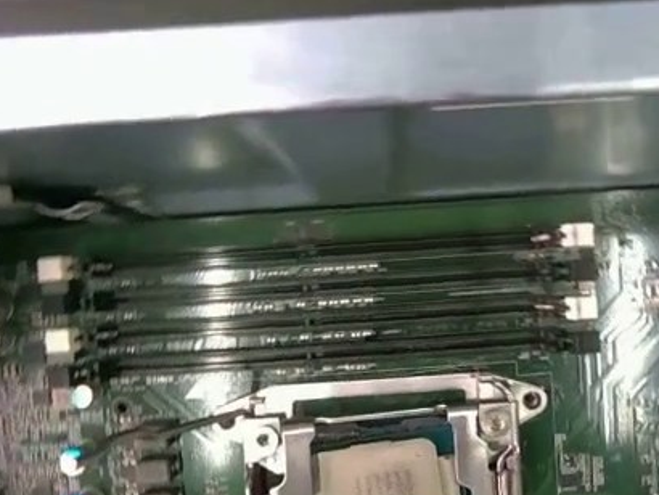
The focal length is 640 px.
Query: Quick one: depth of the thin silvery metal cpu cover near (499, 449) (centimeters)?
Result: 18.5 centimeters, roughly.
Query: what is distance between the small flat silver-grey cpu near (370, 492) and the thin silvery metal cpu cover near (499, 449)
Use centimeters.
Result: Roughly 4.1 centimeters.
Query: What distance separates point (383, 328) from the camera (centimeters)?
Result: It's 19.3 centimeters away.
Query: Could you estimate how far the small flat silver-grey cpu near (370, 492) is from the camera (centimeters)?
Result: Its depth is about 18.4 centimeters.
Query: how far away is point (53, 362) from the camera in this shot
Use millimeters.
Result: Its depth is about 185 millimeters.
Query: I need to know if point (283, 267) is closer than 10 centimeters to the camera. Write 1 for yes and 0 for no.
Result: 0
